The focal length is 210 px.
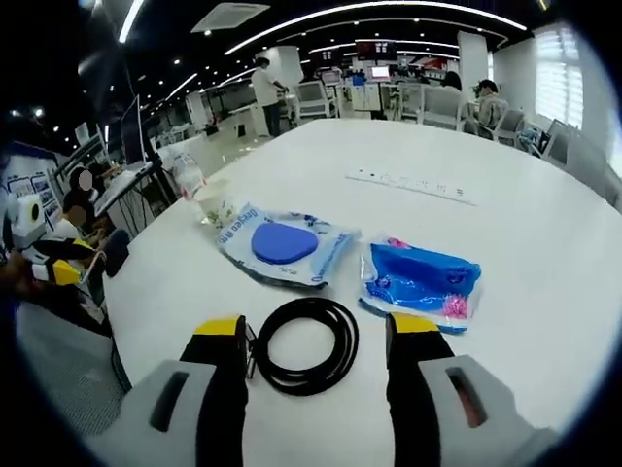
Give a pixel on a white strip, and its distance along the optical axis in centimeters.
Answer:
(412, 185), 38.6 centimeters

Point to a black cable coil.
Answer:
(302, 345)

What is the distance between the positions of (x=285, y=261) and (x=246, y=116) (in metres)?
5.197

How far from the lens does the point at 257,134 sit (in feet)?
13.216

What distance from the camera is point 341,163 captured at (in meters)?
0.510

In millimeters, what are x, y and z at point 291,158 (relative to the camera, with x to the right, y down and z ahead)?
(-72, -220, 602)

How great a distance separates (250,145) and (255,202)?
146.60 inches

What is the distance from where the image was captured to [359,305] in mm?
218

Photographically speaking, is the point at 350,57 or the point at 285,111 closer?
the point at 285,111

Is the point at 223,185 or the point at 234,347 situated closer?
the point at 234,347

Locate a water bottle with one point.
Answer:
(187,175)

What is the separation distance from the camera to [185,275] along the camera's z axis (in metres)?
0.297

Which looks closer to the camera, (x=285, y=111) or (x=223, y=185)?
(x=223, y=185)

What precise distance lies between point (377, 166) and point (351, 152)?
13.3cm

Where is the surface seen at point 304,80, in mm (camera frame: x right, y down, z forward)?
(-136, -2089, 2320)

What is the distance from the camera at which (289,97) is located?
9.856 feet

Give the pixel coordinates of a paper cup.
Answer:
(215, 199)

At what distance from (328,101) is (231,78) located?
4086 mm

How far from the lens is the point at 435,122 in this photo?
1.655 m

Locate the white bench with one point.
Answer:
[545,262]

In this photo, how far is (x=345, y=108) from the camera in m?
4.214

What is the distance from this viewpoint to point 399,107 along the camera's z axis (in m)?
2.366
